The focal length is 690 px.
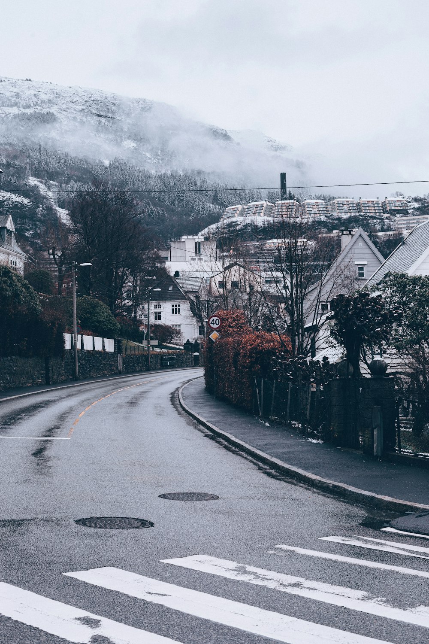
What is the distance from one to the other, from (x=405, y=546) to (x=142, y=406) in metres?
24.0

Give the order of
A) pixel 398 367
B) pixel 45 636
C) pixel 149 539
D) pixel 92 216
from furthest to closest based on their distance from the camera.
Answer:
1. pixel 92 216
2. pixel 398 367
3. pixel 149 539
4. pixel 45 636

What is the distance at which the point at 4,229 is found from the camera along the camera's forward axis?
244 feet

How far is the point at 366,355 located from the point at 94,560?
12.6m

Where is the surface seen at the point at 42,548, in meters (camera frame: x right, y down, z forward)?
(-1.82, 2.39, 7.26)

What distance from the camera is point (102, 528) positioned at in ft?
27.4

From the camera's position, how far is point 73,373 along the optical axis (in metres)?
55.1

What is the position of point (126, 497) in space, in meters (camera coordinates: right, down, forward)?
(-1.37, 2.72, 10.65)

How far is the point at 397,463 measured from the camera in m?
13.6

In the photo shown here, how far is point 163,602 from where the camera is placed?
18.0ft

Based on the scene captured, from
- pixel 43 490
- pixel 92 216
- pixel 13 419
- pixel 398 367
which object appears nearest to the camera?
pixel 43 490

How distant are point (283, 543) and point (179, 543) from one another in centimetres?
119

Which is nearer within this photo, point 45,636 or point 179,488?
point 45,636

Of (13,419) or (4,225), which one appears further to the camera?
(4,225)

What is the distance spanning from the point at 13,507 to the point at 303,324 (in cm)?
2110

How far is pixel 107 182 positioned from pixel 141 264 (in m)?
9.39

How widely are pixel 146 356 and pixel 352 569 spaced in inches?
2857

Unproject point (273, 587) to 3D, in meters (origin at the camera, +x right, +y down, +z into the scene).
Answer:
(0.51, 2.31, 5.98)

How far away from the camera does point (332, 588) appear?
601 cm

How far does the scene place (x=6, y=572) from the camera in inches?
248

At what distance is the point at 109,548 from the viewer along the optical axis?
24.1 feet

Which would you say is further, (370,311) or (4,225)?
(4,225)

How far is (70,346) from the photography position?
55906mm
